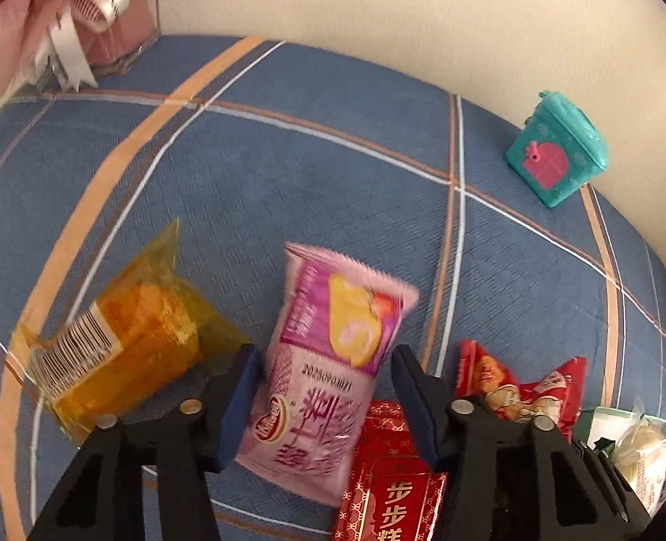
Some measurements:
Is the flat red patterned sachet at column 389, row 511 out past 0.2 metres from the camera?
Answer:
No.
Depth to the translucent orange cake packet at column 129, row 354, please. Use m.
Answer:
0.082
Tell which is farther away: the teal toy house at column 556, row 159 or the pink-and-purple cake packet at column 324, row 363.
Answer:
teal toy house
